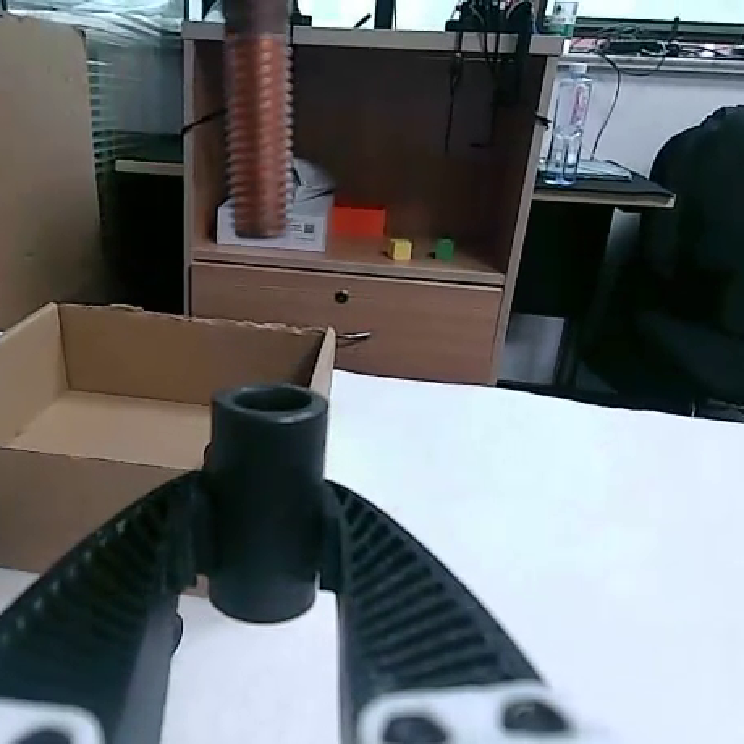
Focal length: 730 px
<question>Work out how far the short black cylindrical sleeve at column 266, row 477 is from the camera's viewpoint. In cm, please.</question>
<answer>11.8 centimetres</answer>
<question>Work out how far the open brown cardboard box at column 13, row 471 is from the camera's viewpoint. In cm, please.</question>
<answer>25.8 centimetres</answer>
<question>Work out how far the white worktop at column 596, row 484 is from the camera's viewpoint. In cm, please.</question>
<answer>35.9 centimetres</answer>
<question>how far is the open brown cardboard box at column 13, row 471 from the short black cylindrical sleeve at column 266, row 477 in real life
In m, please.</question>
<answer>0.168 metres</answer>
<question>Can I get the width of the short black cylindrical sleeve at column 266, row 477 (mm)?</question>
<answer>20 millimetres</answer>
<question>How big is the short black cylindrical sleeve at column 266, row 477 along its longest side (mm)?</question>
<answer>41 millimetres</answer>
